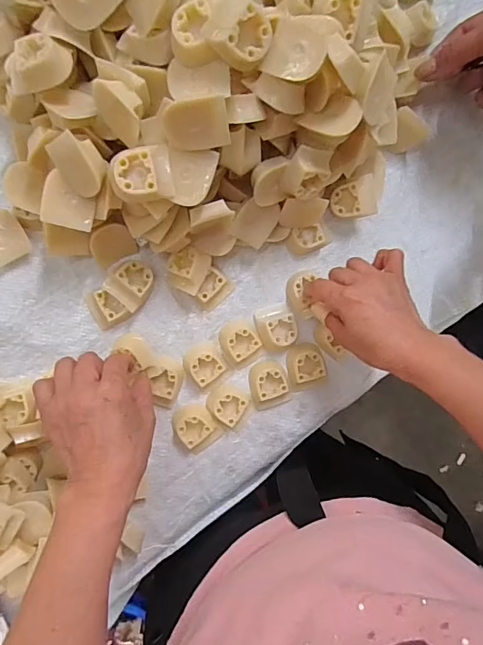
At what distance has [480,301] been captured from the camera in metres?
0.479

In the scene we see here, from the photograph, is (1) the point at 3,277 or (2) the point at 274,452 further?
(2) the point at 274,452

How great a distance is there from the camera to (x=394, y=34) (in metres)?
0.384

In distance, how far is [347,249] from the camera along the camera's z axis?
0.452m

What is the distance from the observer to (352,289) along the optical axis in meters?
0.364

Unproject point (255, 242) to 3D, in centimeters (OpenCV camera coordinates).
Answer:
(1.4, -7.6, 41.2)

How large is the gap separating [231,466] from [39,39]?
40.0 centimetres

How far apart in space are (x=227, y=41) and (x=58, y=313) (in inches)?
10.83

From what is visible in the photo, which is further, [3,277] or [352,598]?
[3,277]

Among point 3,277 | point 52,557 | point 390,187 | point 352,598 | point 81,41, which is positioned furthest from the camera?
point 390,187

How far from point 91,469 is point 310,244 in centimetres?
28.1

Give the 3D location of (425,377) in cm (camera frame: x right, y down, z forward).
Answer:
(14.1, 4.2, 33.4)

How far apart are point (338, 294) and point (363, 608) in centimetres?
22.4

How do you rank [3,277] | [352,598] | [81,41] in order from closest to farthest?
1. [352,598]
2. [81,41]
3. [3,277]

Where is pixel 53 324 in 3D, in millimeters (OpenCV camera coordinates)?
(-180, 2, 416)

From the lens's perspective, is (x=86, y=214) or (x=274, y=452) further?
(x=274, y=452)

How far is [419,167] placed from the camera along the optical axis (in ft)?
1.490

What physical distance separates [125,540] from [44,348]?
0.640 ft

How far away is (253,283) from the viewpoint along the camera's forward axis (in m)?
0.441

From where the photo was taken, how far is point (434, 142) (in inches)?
17.93

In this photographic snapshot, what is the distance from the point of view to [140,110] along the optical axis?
325 millimetres

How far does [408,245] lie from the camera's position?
1.504 feet

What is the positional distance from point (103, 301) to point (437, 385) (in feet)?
0.975
